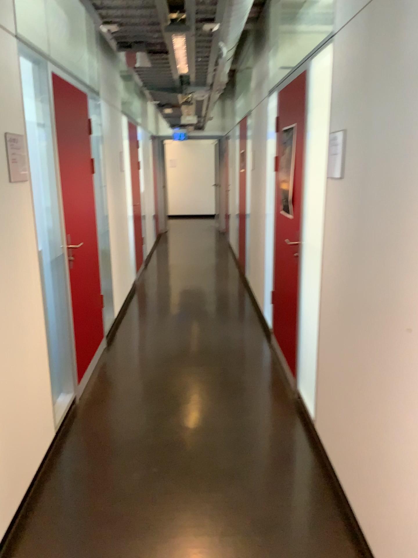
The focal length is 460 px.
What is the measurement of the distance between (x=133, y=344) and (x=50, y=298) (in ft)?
4.63

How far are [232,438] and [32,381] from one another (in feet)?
3.92

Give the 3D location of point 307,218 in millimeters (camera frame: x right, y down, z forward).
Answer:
(559, -310, 2607)

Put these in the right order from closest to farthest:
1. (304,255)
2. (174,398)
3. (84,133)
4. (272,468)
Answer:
(272,468) < (304,255) < (174,398) < (84,133)

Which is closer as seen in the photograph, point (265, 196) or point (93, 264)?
point (93, 264)

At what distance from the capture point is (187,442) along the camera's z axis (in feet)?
8.80

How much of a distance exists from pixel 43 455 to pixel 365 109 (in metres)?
2.29

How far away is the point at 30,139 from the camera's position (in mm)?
2344

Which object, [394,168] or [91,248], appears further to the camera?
[91,248]

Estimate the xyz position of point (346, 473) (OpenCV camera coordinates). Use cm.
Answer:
(60, 87, 201)

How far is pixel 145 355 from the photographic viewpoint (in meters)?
3.93

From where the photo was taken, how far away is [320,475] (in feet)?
7.79

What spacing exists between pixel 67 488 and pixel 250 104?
395 cm

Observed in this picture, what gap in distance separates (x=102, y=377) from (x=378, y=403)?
238 centimetres

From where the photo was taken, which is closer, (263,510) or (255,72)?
(263,510)

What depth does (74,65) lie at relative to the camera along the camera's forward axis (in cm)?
365

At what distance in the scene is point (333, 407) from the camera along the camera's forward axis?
7.36ft

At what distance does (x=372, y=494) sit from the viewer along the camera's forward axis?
5.70 ft

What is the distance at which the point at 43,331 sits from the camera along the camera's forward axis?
2.46 meters

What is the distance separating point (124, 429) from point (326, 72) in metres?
2.28

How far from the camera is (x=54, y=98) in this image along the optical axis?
2.77m

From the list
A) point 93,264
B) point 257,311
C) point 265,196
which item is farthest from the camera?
point 257,311

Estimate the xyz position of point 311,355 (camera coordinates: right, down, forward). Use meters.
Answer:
(0.57, 0.45, 2.53)
